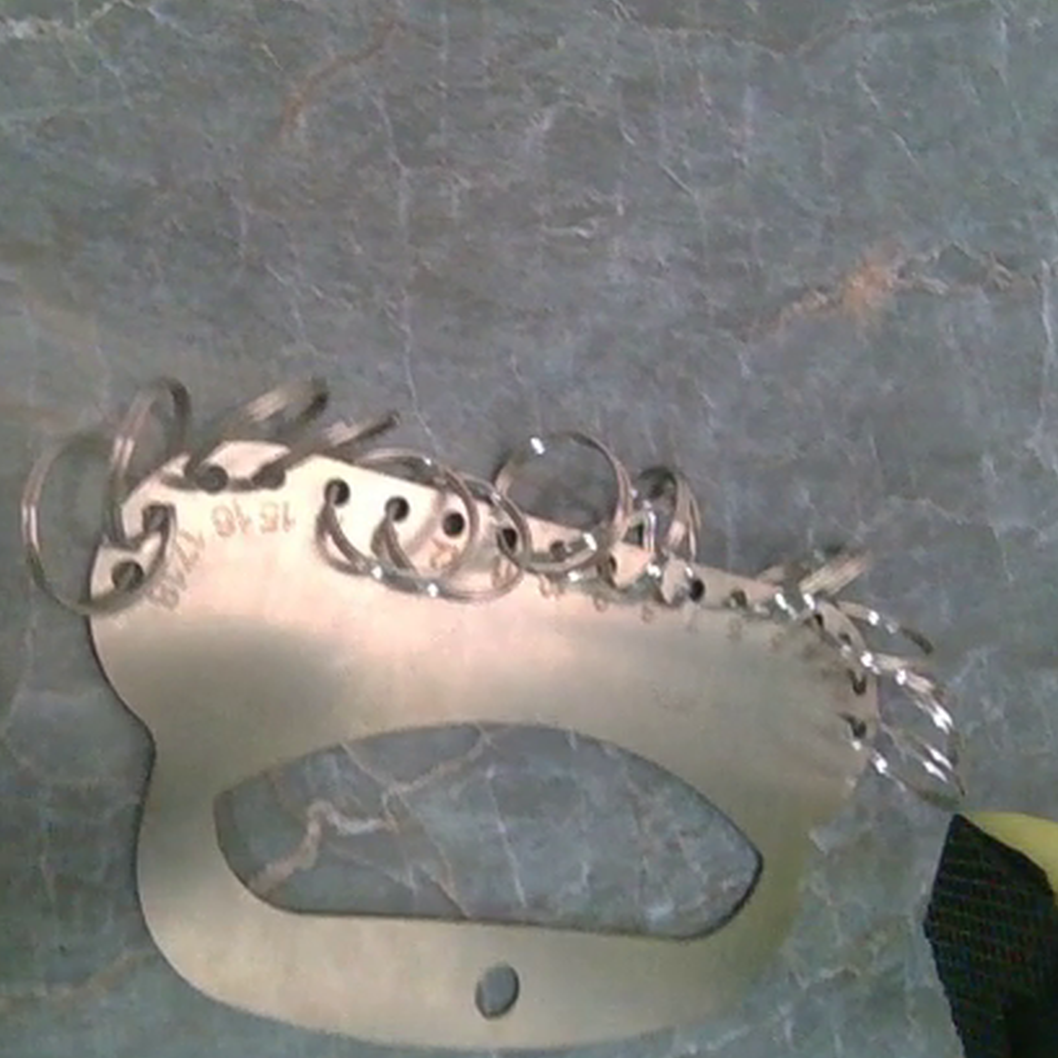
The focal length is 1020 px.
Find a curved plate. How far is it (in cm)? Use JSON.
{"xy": [263, 657], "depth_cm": 14.6}
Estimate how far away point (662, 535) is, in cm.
18.1
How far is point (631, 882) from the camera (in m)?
0.174
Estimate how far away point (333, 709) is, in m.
0.151
